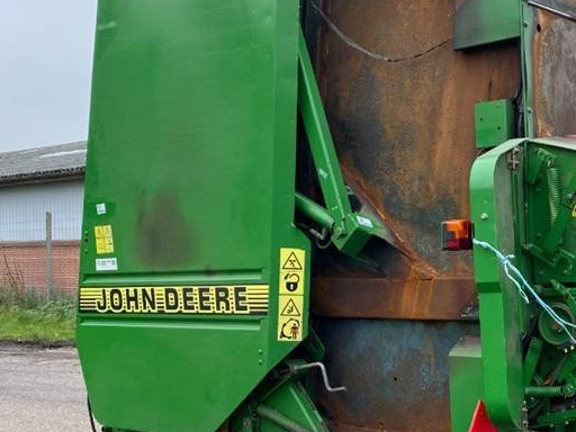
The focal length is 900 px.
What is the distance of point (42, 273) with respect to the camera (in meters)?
18.8

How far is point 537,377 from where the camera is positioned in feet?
10.7

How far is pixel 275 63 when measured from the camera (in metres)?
3.60

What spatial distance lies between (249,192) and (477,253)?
3.36ft

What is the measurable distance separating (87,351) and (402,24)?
212 cm

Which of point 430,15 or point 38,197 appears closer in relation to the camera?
point 430,15

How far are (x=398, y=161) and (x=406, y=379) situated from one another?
89 cm

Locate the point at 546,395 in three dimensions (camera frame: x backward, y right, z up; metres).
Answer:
(-3.17, 0.93, -0.65)

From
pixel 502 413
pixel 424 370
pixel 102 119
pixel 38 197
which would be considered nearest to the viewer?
pixel 502 413

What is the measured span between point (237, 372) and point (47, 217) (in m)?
14.6

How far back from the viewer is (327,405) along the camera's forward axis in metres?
3.83

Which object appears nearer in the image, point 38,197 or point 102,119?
point 102,119

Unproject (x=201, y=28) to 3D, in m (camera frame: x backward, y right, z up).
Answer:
(-3.87, -0.35, 0.77)

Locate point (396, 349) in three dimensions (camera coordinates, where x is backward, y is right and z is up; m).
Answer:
(-3.60, 0.44, -0.54)

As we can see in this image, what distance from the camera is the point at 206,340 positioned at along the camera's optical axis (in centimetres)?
376

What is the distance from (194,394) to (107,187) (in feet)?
3.56

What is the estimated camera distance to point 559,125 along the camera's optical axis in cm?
357

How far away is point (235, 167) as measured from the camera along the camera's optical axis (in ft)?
12.1

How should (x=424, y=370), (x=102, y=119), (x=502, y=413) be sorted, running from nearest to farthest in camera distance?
(x=502, y=413) → (x=424, y=370) → (x=102, y=119)

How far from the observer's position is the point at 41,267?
61.8 ft

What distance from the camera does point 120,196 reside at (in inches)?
166

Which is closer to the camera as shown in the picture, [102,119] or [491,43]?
[491,43]

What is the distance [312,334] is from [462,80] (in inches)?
47.4
